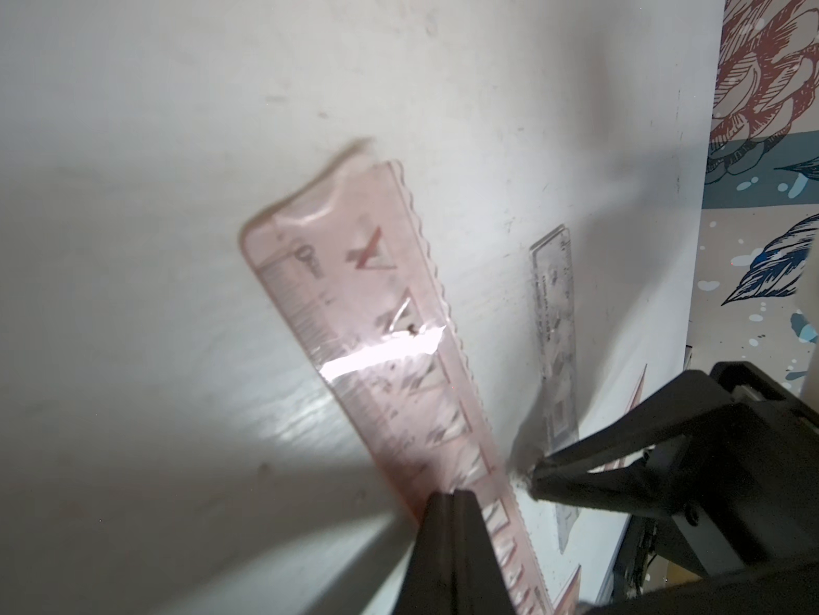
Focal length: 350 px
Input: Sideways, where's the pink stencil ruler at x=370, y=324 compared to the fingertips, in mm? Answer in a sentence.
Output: The off-center distance of the pink stencil ruler at x=370, y=324 from the gripper centerline is 17 mm left.
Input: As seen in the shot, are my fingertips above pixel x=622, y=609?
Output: Yes.
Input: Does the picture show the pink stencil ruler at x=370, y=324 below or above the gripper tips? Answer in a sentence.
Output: In the picture, the pink stencil ruler at x=370, y=324 is above the gripper tips.
